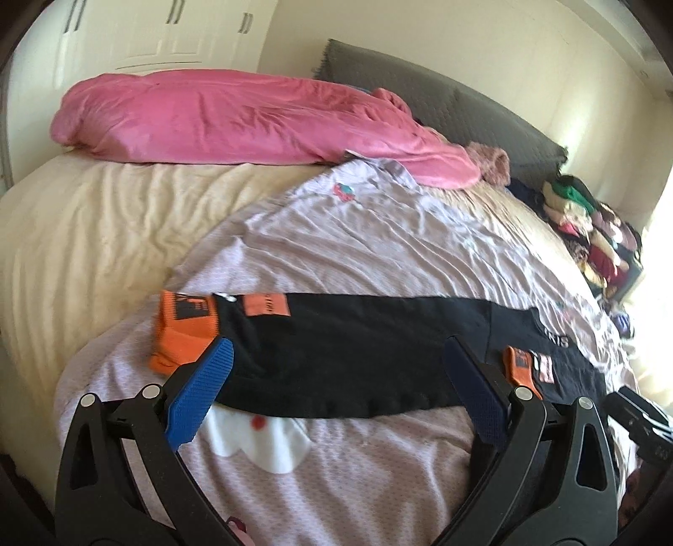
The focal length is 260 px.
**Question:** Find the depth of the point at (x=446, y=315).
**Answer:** 28.9 cm

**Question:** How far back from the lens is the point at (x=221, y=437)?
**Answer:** 13.7 cm

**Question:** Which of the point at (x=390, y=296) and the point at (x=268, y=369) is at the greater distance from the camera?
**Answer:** the point at (x=390, y=296)

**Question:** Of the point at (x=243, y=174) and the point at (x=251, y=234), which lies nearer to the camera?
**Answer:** the point at (x=251, y=234)

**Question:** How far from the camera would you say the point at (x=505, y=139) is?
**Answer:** 148.3 cm

